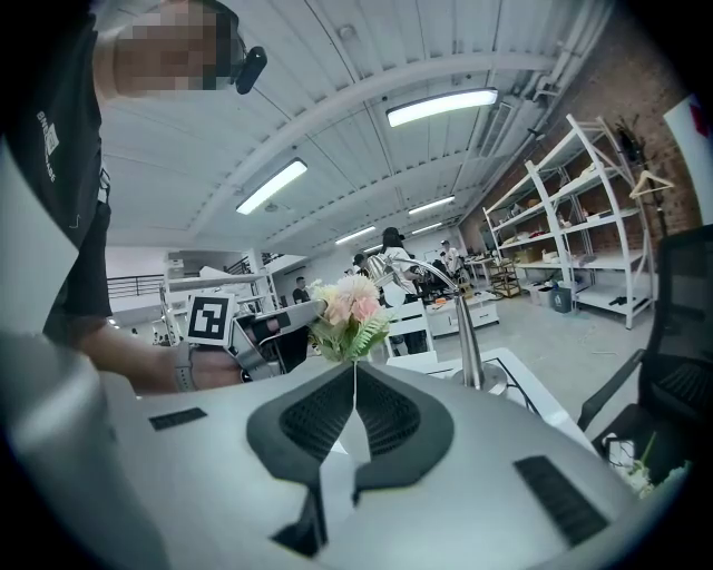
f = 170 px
Please tell me the depth of the spot at (x=459, y=156) as seen from the camera.
Around 2.35 m
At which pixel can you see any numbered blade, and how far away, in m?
No numbered blade visible
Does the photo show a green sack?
Nope
Taking depth into account, what's the distance between the spot at (x=426, y=147) and the spot at (x=348, y=263)?
Around 3.54 m
Give a pixel on a bouquet, and its distance along the optical axis in m.
(x=348, y=306), 0.22 m
